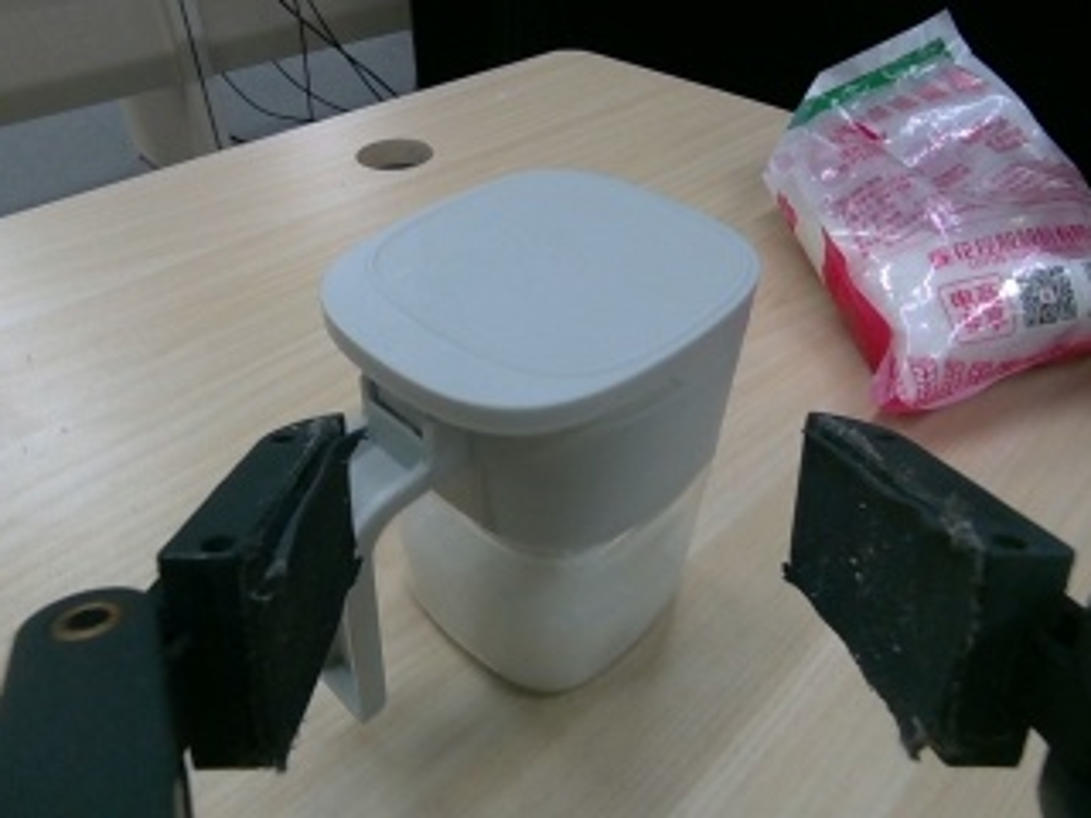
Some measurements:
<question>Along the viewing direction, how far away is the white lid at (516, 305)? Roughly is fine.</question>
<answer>It's about 15 centimetres away.</answer>
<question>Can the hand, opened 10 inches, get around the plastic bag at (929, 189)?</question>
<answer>Yes.</answer>
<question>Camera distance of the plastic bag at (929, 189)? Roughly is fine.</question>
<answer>Depth: 30 centimetres.</answer>
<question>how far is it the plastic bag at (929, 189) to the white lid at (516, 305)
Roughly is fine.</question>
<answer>About 24 centimetres.</answer>
